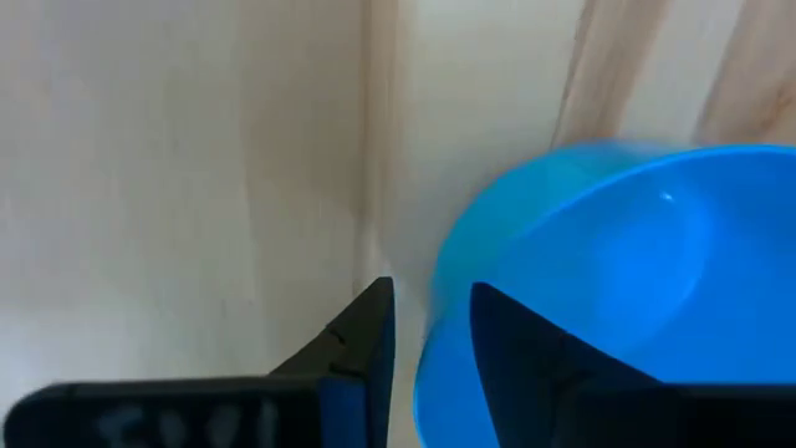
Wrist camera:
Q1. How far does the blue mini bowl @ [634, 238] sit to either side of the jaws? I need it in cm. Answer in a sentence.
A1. Measured sideways from the fingers, the position of the blue mini bowl @ [634, 238] is 7 cm to the right.

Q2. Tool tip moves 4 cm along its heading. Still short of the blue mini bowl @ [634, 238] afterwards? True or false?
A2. False

